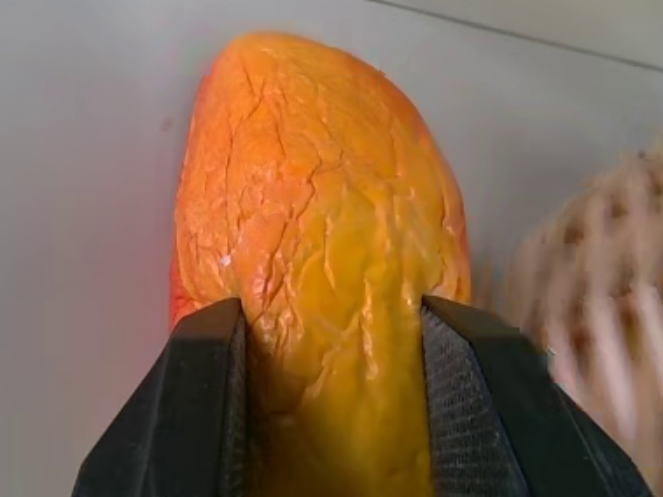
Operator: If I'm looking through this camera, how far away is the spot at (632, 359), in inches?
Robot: 4.4 inches.
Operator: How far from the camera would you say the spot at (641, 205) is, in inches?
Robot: 5.1 inches.
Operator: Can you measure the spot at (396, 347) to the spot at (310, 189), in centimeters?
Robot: 2.5 centimeters.
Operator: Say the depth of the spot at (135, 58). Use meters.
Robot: 0.159 meters.
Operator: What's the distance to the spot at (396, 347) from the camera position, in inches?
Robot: 3.6 inches.
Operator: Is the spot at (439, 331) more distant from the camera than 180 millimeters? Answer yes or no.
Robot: No.
